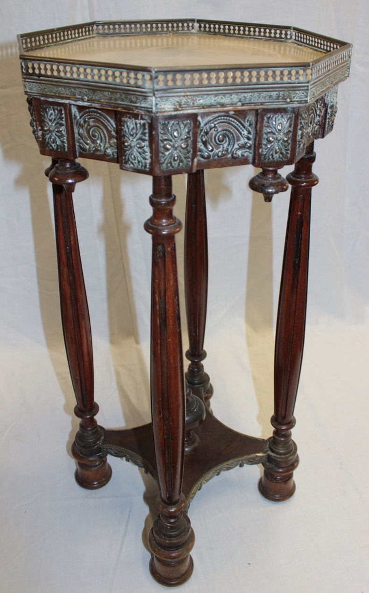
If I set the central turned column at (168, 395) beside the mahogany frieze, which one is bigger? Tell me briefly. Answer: The central turned column comes out bigger.
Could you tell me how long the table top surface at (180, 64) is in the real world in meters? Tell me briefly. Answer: close to 0.4 m
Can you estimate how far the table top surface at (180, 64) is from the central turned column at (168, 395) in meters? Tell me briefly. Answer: Straight line: 0.4 m.
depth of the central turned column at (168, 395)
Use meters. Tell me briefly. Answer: Roughly 1.3 m from the viewpoint.
